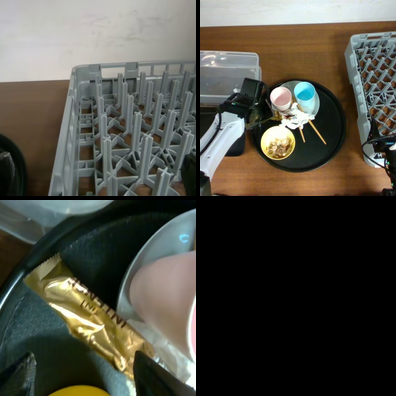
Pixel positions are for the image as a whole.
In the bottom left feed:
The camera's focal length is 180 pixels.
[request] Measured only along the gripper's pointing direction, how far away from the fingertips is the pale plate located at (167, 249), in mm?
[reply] I'd say 101 millimetres.
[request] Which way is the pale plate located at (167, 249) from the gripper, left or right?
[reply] Confirmed: right.
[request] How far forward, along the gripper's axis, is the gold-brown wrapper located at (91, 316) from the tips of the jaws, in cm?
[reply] About 4.3 centimetres.
